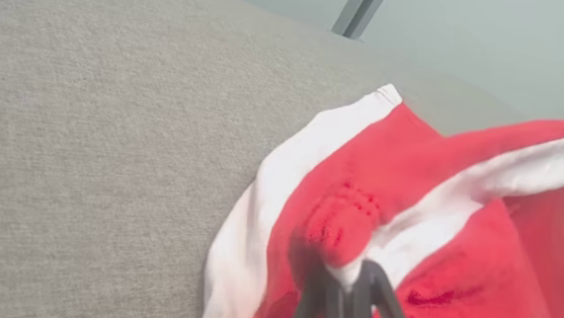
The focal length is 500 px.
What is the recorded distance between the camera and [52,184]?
0.620 ft

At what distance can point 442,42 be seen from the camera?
37.44 inches

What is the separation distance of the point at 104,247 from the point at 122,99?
84 mm

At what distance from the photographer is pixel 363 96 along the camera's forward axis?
0.378m

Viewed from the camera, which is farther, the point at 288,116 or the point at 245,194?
the point at 288,116

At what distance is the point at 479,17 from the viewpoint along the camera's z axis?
3.055ft

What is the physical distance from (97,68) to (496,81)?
100.2 centimetres

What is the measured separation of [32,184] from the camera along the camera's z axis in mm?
185

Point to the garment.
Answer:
[479, 298]

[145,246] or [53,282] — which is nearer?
[53,282]

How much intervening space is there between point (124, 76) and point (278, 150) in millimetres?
80

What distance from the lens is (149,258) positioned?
18.4 centimetres

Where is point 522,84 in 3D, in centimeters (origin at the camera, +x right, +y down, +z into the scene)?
(55.2, -17.5, 112.1)

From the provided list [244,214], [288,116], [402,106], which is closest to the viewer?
[244,214]

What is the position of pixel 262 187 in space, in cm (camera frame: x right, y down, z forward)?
(-0.8, 1.3, 22.4)

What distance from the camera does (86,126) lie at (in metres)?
0.219

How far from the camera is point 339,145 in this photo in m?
0.282

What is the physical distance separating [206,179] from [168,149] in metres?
0.021
